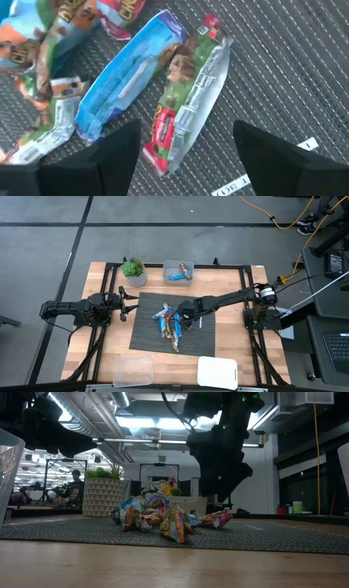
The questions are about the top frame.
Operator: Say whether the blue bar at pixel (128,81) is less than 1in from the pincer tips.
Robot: no
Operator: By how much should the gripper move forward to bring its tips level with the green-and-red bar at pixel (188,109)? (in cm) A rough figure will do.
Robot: 3cm
